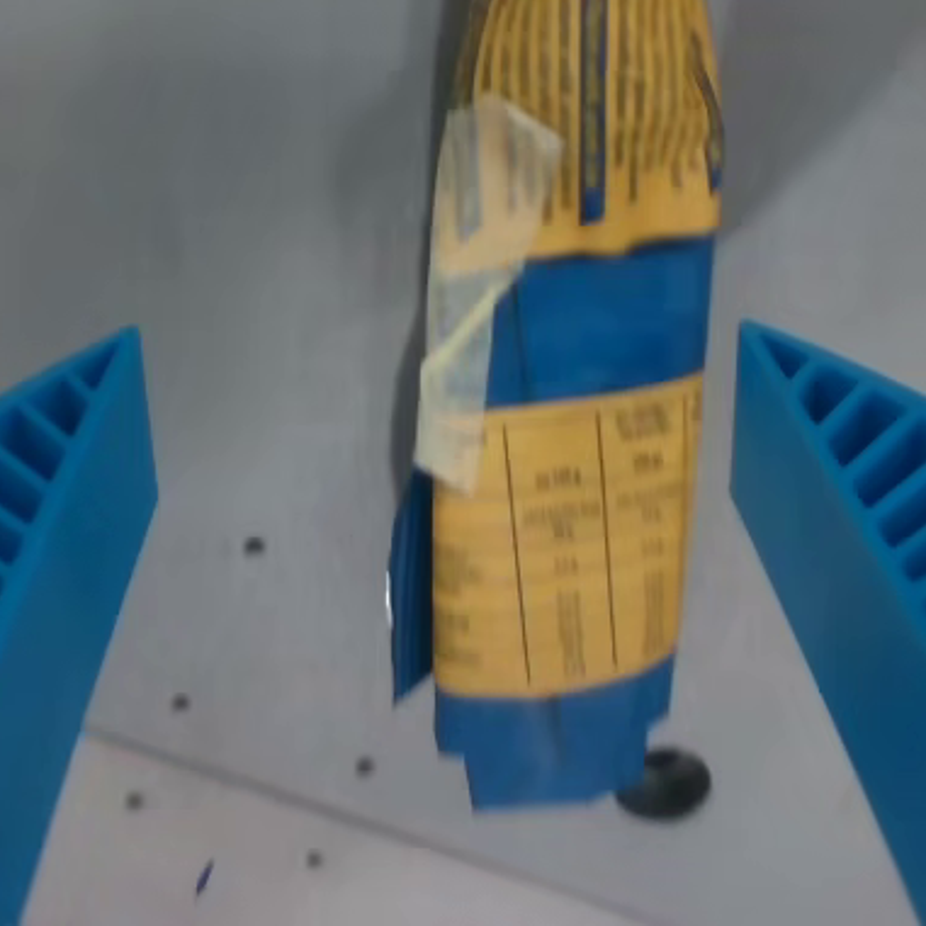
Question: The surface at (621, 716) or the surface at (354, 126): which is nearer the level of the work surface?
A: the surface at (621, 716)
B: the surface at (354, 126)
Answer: B

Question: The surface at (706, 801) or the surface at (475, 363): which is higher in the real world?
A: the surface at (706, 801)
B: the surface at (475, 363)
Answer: B

